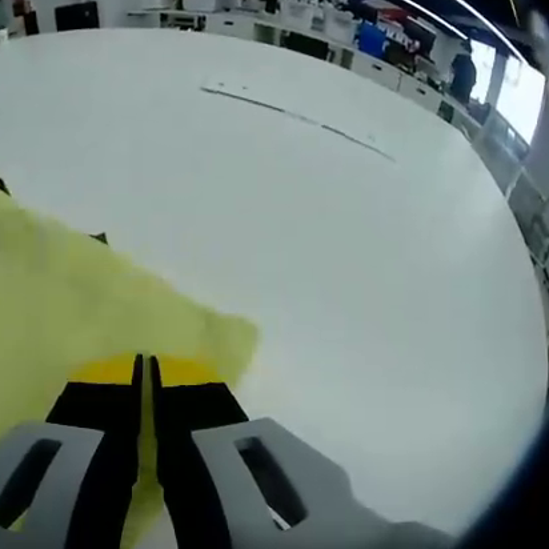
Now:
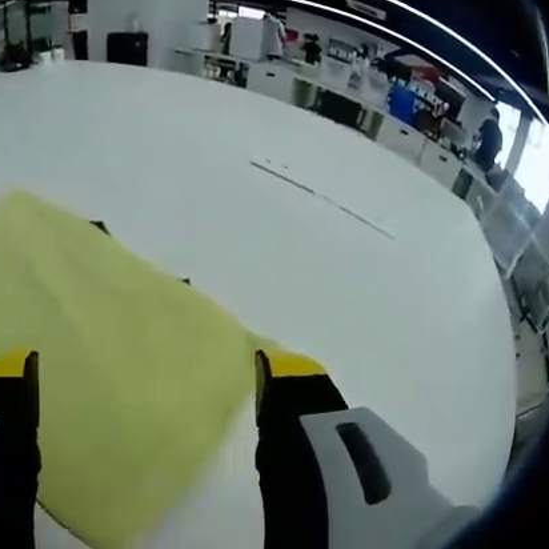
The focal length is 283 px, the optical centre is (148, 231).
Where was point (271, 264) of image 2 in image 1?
[232, 197]
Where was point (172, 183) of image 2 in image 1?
[96, 121]
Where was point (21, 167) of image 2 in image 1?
out of view
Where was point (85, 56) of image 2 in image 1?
[36, 33]
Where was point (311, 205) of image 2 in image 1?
[282, 125]
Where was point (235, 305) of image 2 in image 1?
[176, 265]
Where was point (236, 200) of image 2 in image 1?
[180, 127]
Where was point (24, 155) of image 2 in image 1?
out of view
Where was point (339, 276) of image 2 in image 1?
[336, 206]
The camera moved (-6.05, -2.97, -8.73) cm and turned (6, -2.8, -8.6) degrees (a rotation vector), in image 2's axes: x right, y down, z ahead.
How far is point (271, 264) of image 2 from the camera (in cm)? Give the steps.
In image 1: (232, 197)
Lens distortion: too large to triangulate
Depth by eye ≈ 28.7 cm
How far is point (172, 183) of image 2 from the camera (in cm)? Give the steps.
In image 1: (96, 121)
Lens distortion: too large to triangulate
Depth by eye ≈ 39.9 cm
